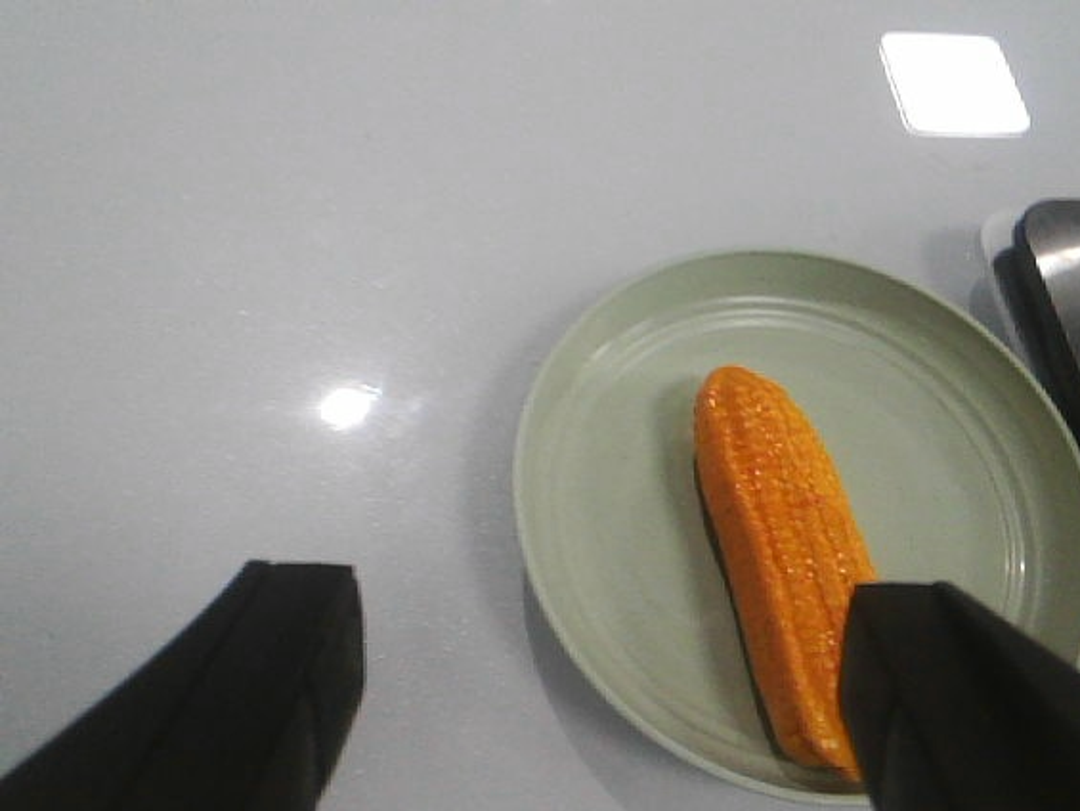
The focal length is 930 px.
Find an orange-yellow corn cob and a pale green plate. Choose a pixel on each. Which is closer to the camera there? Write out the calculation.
Orange-yellow corn cob: pixel (796, 559), depth ≈ 27.8 cm
Pale green plate: pixel (958, 458), depth ≈ 34.4 cm
Comparison: 27.8 < 34.4
Closer: orange-yellow corn cob
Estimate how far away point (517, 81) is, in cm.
41.9
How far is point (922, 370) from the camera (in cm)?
35.7
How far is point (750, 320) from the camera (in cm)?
35.7
